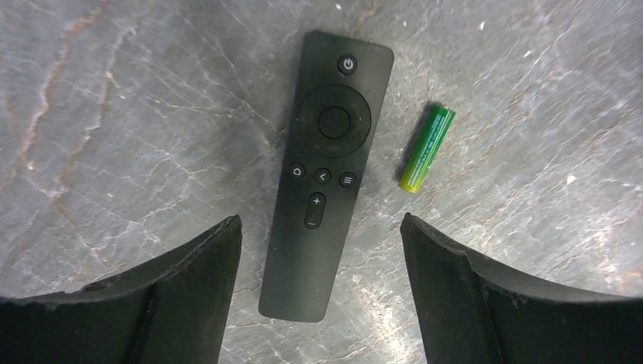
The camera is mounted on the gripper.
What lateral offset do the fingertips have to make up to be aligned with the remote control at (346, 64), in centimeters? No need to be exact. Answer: Estimate: 1 cm right.
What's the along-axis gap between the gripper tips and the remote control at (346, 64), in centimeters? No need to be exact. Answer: Around 4 cm forward.
